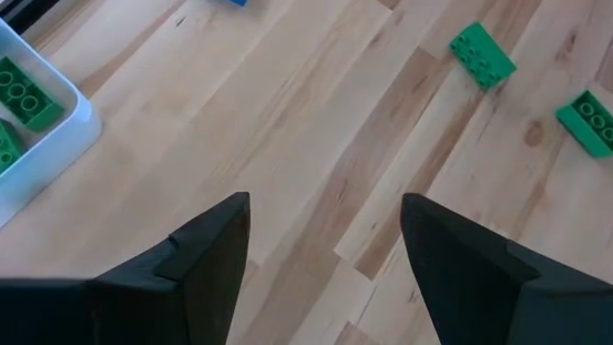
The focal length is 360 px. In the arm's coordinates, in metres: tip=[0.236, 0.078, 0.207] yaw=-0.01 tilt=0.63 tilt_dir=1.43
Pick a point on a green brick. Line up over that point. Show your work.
Green brick: pixel (596, 129)
Spot straight below the gripper: (288, 237)
Gap right in the image ≈ 0.311 m
Gap up in the image ≈ 0.104 m
Image right, in the arm's axes = (cos(yaw), sin(yaw)) = (cos(-0.01), sin(-0.01)) = (1.000, -0.010)
Image up, in the arm's axes = (-sin(yaw), cos(yaw)) = (0.010, 1.000)
Move = gap right · image right + gap up · image up = 0.311 · (1.000, -0.010) + 0.104 · (0.010, 1.000) = (0.312, 0.101) m
Goal = tip + move = (0.236, 0.078) + (0.312, 0.101) = (0.548, 0.179) m
Length of the move = √(0.312² + 0.101²) = 0.328 m
Already lined up (within 0.02 m)? 0.328 ≥ 0.02, so no
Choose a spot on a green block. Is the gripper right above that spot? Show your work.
Green block: pixel (32, 105)
Spot straight below the gripper: (288, 237)
Gap right in the image ≈ -0.230 m
Gap up in the image ≈ 0.113 m
Image right, in the arm's axes = (cos(yaw), sin(yaw)) = (cos(-0.01), sin(-0.01)) = (1.000, -0.010)
Image up, in the arm's axes = (-sin(yaw), cos(yaw)) = (0.010, 1.000)
Move = gap right · image right + gap up · image up = -0.230 · (1.000, -0.010) + 0.113 · (0.010, 1.000) = (-0.229, 0.115) m
Goal = tip + move = (0.236, 0.078) + (-0.229, 0.115) = (0.007, 0.193) m
Length of the move = √((-0.229)² + 0.115²) = 0.256 m
Lined up (within 0.02 m)? 0.256 ≥ 0.02, so no
